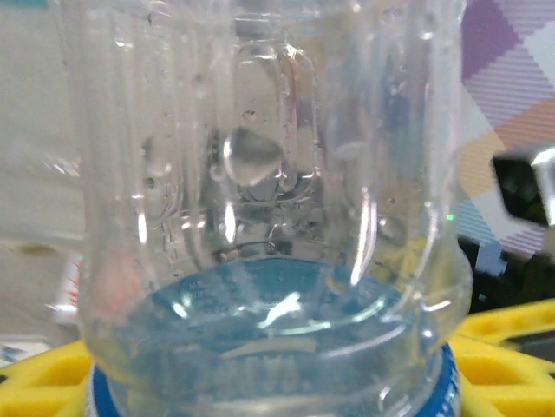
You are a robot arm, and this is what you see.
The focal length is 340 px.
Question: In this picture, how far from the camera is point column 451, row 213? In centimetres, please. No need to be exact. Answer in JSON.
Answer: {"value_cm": 62}

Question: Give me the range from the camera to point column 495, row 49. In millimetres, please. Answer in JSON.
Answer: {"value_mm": 499}

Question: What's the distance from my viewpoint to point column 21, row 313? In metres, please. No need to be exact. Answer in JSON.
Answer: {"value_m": 0.29}

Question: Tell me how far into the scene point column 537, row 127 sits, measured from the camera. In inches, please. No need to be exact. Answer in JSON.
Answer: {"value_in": 20}

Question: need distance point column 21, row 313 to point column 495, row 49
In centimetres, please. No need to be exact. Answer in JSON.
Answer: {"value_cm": 67}

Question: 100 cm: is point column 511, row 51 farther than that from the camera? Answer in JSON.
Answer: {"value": false}

